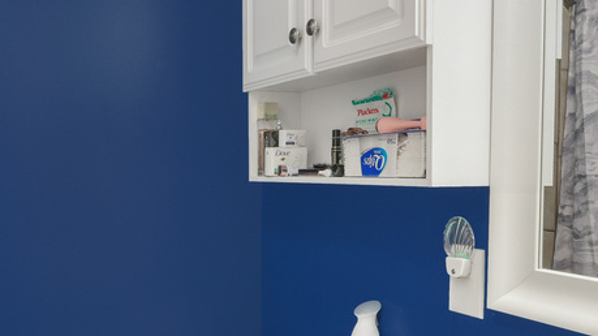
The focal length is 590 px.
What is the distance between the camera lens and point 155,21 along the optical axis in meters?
1.88

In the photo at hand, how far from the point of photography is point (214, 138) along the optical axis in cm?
201

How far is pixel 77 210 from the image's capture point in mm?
1768

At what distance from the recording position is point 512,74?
1.22 m

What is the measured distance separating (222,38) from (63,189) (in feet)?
2.42

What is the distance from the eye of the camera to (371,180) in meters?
1.34

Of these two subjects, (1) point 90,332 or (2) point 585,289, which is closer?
(2) point 585,289

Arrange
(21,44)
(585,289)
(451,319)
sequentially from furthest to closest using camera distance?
(21,44)
(451,319)
(585,289)

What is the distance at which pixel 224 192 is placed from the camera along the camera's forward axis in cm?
202

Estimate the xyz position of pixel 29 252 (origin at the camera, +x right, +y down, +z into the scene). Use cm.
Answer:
(-82, 26, 169)

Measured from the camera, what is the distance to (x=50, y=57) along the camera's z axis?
1720 millimetres

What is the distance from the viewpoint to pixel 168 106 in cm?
192

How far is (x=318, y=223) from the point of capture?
1825 mm

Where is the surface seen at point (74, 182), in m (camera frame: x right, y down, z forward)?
(-0.70, 0.05, 1.76)

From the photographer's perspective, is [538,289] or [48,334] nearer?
[538,289]

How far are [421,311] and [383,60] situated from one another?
0.58 meters

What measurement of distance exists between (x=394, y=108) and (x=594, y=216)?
0.48 metres

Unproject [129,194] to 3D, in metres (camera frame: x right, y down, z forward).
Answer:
(-0.55, 0.09, 1.85)

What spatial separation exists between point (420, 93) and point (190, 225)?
0.90m

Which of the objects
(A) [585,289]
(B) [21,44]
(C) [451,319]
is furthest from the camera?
(B) [21,44]

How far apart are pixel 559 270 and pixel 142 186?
47.1 inches

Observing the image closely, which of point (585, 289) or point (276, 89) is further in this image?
point (276, 89)

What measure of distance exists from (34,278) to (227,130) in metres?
0.80
